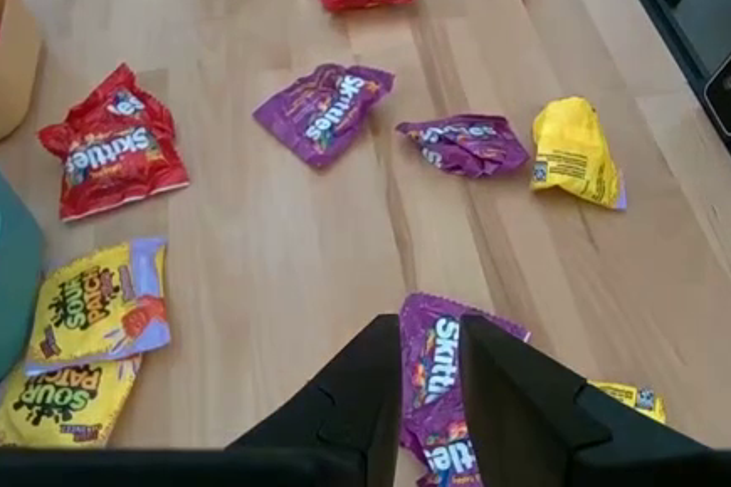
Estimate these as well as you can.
Query: what's the side-to-side gap from the fingers to the purple packet near (315, 113)
A rough figure will do. Answer in a sentence.
Result: The side-to-side move that centers the gripper on the purple packet near (315, 113) is 62 mm left.
Query: Gripper-frame vertical error to the purple packet near (315, 113)? A rough figure will do. Answer in a sentence.
Result: To line the gripper up with the purple packet near (315, 113) in its own frame, it must move 12 mm up.
Query: Relative to the gripper, how far over to the left or right is the yellow candy packet near (573, 162)? A rough figure will do. Answer in a sentence.
Result: The sideways correction needed to align the end effector with the yellow candy packet near (573, 162) is 102 mm right.
Query: How far should I advance the hand so its fingertips are level with the yellow candy packet near (573, 162)? A rough figure will do. Answer in a sentence.
Result: The forward offset of the yellow candy packet near (573, 162) from the gripper's fingertips along the approach axis is 234 mm.
Query: From the camera, how far is the purple packet near (315, 113)? A rough figure will do. Answer in a sentence.
Result: In this image, the depth of the purple packet near (315, 113) is roughly 375 mm.
